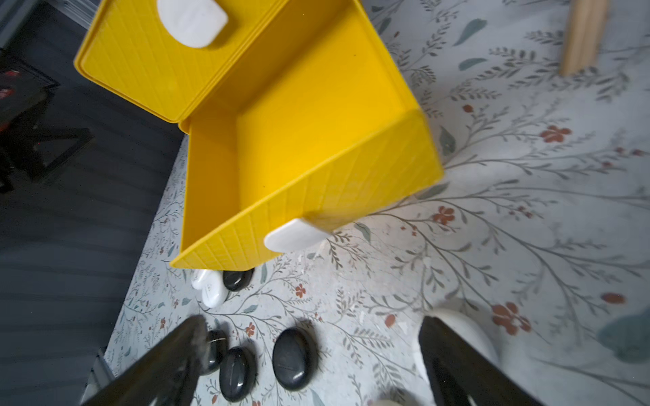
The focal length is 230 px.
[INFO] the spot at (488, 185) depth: 7.1 inches.
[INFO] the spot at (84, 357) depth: 21.3 inches.
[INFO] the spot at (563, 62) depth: 6.6 inches.
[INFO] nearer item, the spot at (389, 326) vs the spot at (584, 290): The spot at (584, 290).
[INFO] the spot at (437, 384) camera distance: 3.3 inches.
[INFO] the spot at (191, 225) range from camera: 7.4 inches.
